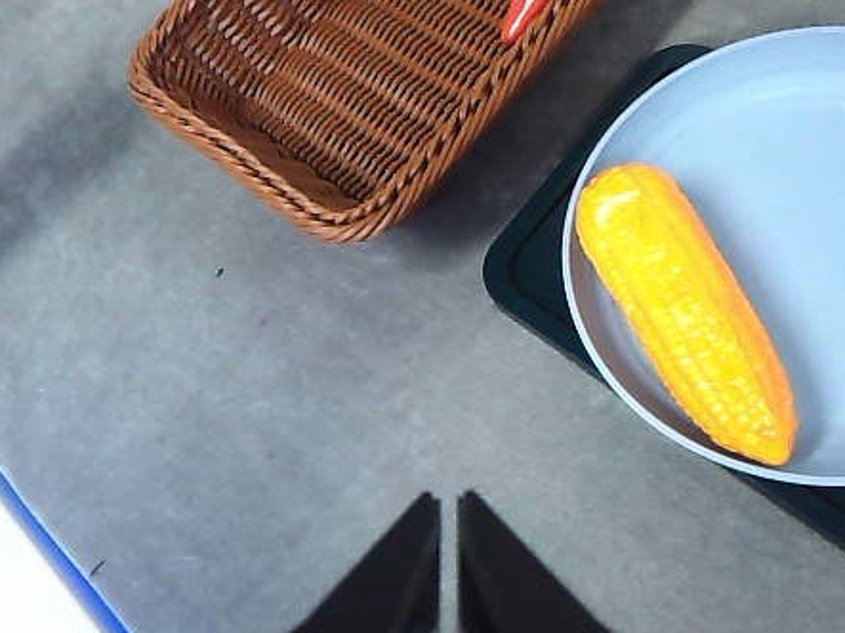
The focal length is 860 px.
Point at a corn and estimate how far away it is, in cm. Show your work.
Pixel: (651, 250)
Opposite edges: (605, 172), (780, 463)
Apparent size = √((780 − 605)² + (463 − 172)²) = 340 px
Actual size ≈ 13.1 cm
Distance = focal length × actual size ÷ apparent size = 860 × 13.1 ÷ 340 = 33.1 cm
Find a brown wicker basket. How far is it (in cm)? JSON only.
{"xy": [338, 94], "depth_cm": 46.7}
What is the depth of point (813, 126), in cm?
37.9
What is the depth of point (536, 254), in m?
0.40
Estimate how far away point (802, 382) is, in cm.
34.3
